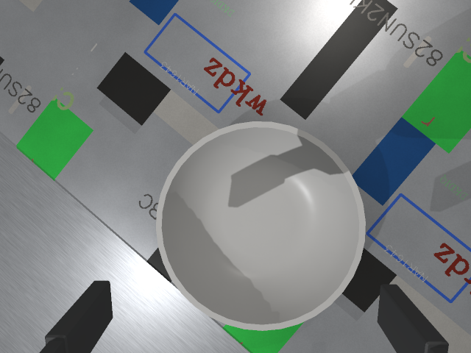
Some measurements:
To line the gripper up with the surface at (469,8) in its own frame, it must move 5 inches up.
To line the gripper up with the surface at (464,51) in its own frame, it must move 4 inches up.
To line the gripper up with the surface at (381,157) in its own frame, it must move 2 inches up.
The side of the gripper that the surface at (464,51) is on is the right.
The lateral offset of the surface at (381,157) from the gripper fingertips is 3 inches to the right.
